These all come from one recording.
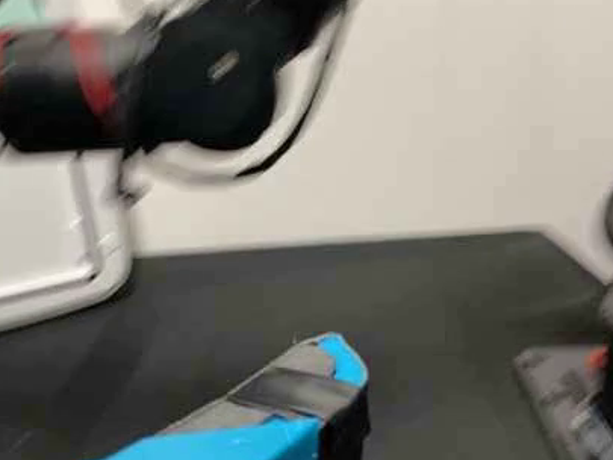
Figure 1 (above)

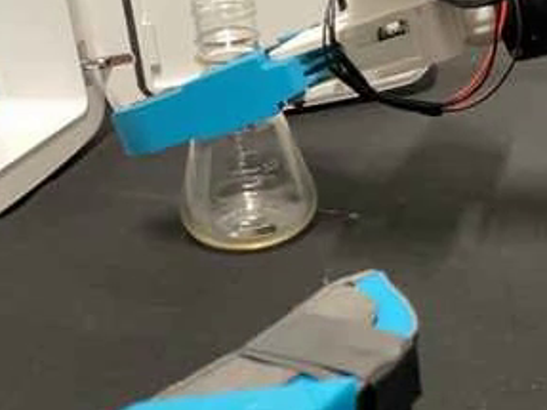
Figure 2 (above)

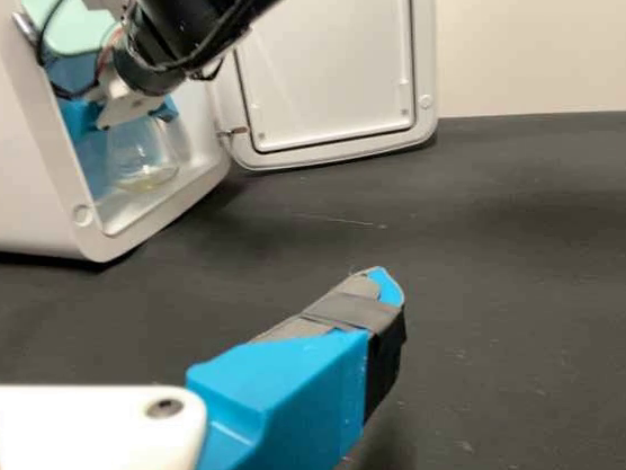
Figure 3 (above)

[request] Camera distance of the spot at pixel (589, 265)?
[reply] approx. 14.6 inches
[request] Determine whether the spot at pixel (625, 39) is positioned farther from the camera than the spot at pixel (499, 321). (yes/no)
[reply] yes
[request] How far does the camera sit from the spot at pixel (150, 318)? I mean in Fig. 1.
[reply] approx. 23.9 inches
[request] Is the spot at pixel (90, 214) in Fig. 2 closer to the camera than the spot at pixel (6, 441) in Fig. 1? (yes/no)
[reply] no
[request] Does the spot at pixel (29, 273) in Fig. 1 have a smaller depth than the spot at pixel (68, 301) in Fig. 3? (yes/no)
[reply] no
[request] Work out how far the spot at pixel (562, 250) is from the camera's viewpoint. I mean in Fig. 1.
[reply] approx. 27.2 inches
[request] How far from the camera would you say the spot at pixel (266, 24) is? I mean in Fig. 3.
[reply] approx. 22.9 inches
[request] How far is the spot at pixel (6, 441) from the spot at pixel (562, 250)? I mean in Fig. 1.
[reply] approx. 20.8 inches
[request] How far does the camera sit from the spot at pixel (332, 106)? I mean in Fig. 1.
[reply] approx. 28.5 inches
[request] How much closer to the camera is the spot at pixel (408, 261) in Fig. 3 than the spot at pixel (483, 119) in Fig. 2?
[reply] 8.2 inches
